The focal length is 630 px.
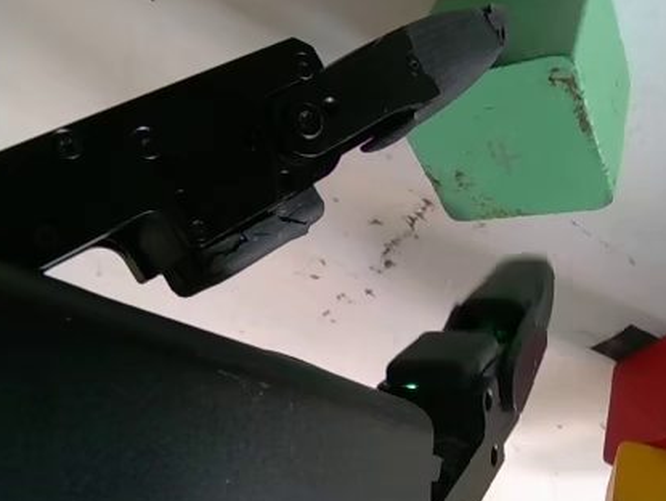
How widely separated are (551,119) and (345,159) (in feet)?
0.391

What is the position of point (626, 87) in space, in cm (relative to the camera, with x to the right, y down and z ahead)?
(8.1, -4.5, 16.8)

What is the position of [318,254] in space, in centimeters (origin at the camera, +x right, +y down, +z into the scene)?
(-0.6, 0.2, 30.7)

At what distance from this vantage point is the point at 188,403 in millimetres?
65

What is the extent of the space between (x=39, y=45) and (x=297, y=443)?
0.252 m

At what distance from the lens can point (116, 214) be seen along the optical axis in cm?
8.1

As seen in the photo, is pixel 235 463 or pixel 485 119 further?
pixel 485 119

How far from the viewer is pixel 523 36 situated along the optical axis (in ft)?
0.452

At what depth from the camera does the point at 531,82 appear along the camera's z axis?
133 mm

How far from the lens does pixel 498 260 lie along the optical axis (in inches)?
10.25

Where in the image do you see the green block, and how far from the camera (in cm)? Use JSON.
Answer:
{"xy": [528, 109], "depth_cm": 13.8}

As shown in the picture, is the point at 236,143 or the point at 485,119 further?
the point at 485,119

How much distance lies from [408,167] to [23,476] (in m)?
0.199

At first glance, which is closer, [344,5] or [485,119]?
[485,119]

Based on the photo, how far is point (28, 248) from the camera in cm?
7.6

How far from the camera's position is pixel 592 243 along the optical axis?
0.762ft

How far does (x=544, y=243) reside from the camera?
0.795 feet

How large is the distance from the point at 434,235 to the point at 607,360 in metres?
0.106
